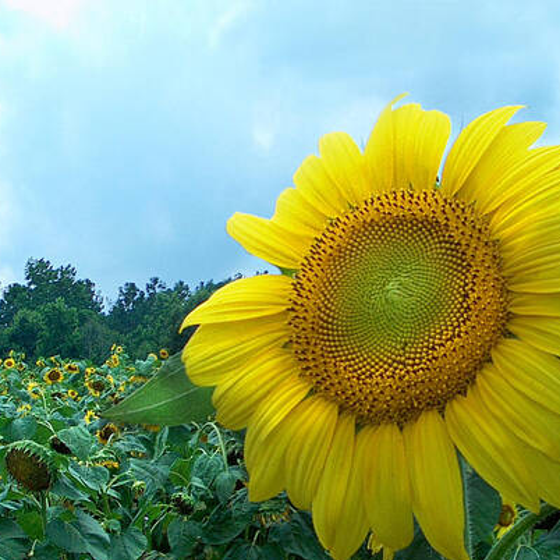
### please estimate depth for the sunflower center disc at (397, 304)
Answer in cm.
69.1 cm.

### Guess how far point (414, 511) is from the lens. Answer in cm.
65.7 cm.

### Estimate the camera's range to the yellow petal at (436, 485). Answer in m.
0.647 m.

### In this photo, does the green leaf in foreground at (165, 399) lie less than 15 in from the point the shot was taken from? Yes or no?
No.

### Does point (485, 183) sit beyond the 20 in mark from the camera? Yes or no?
Yes.

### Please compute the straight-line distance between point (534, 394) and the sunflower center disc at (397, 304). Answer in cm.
9.3 cm.

